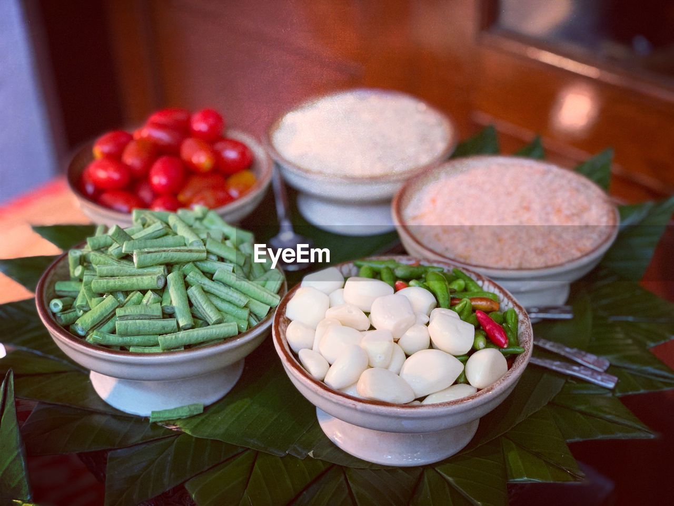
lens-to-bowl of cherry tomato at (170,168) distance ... 646 mm
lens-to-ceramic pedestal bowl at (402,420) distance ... 458 mm
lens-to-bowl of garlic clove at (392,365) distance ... 480 mm
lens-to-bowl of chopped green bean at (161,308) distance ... 506 mm
